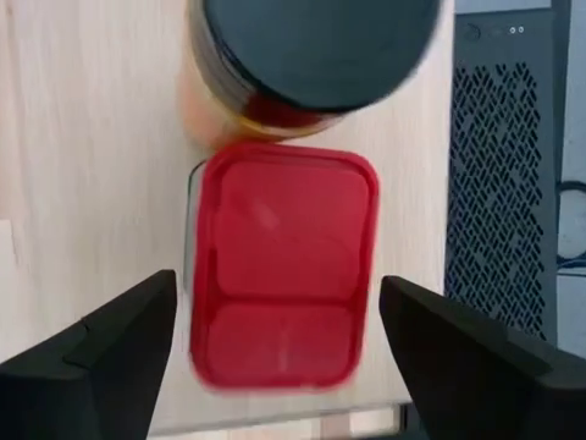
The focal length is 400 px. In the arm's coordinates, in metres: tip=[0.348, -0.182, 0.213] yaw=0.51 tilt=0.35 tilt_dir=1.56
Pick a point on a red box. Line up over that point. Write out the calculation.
Red box: at (281, 264)
Going straight down, the gripper lands at: (281, 290)
Error right in the picture ≈ -0.002 m
Error up in the picture ≈ 0.009 m
Picture right, in the arm's axes = (cos(yaw), sin(yaw)) = (cos(0.51), sin(0.51)) = (0.873, 0.488)
Picture up, in the arm's axes = (-sin(yaw), cos(yaw)) = (-0.488, 0.873)
Move = error right × picture right + error up × picture up = -0.002 × (0.873, 0.488) + 0.009 × (-0.488, 0.873) = (-0.006, 0.007) m
New position = tip + move = (0.348, -0.182) + (-0.006, 0.007) = (0.342, -0.175) m
Length of the move = √((-0.006)² + 0.007²) = 0.009 m
Lined up to begin with (within 0.02 m)? 0.009 < 0.02, so yes
